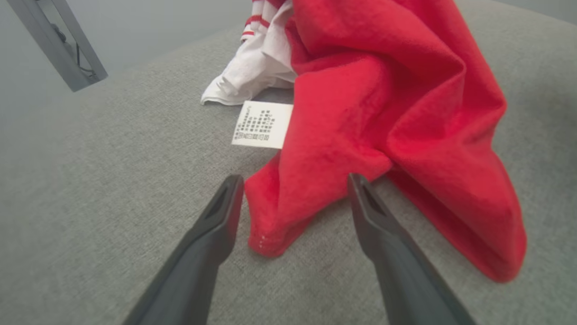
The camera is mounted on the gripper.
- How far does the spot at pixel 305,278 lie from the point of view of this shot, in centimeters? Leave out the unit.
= 11.8
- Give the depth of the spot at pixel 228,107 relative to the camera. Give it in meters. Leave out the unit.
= 0.205
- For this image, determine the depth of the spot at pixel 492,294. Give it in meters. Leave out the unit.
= 0.116
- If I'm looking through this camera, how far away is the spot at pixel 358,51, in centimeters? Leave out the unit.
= 13.8
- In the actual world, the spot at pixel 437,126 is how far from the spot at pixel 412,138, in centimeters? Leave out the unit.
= 1.2
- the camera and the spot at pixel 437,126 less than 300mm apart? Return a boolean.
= true
